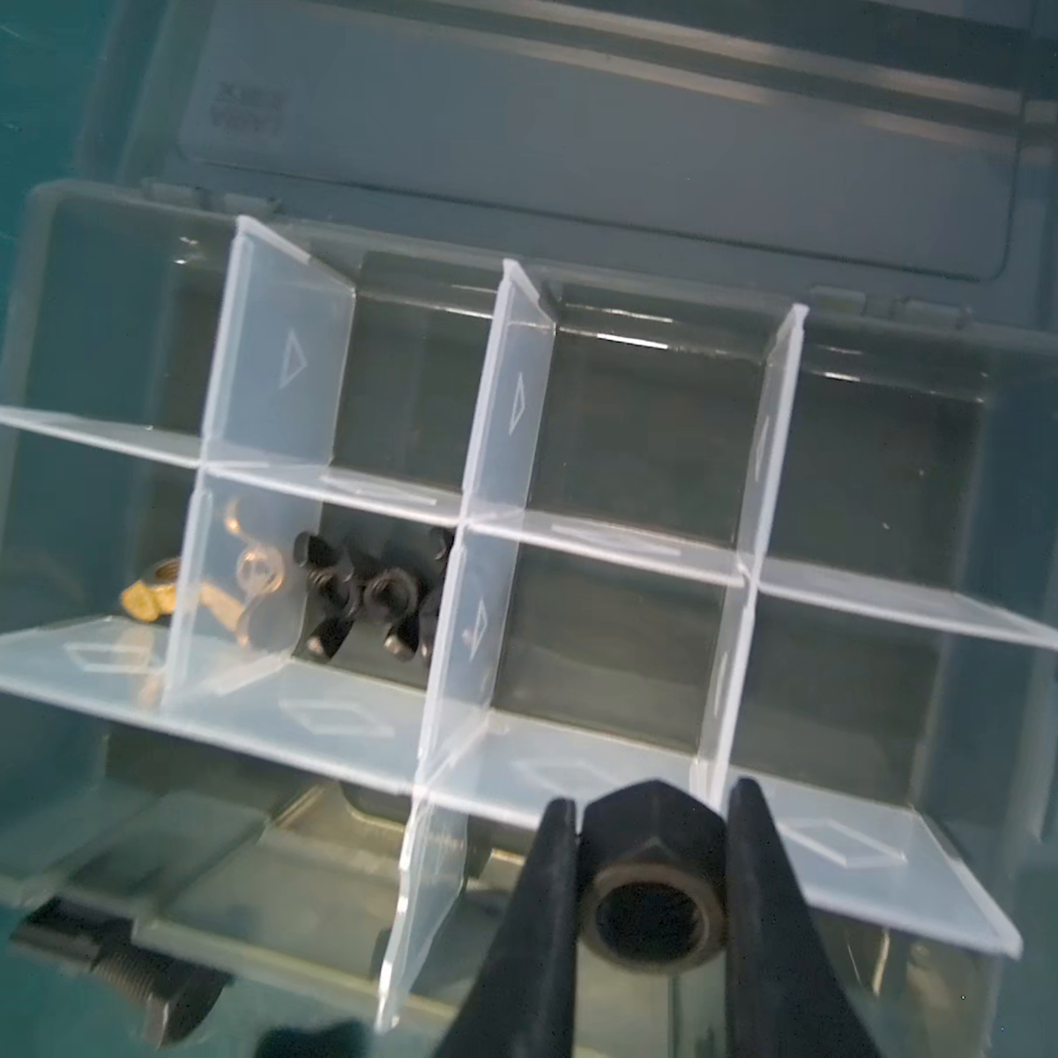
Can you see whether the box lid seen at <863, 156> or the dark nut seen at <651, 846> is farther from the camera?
the box lid
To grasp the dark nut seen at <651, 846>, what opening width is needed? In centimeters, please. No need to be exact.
roughly 2 cm
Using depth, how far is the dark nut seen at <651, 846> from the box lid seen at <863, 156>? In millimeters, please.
roughly 199 mm
